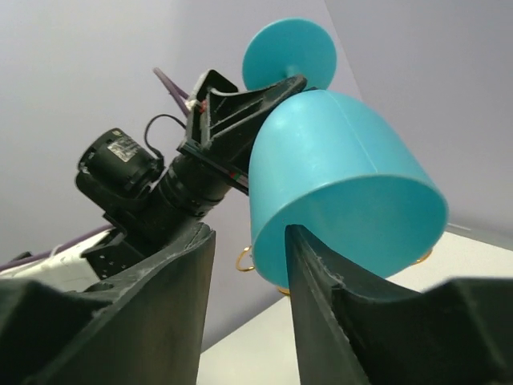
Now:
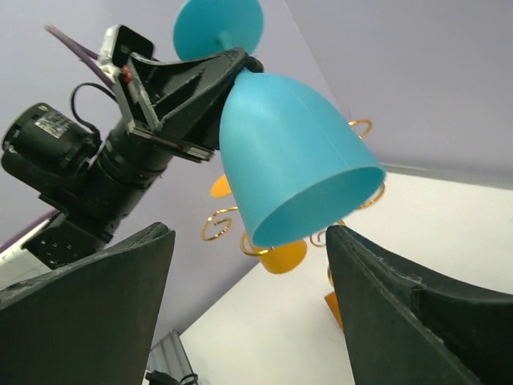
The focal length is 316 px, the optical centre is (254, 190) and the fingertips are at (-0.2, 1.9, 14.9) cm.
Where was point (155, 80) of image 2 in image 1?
[223, 110]
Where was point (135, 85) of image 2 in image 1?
[205, 114]
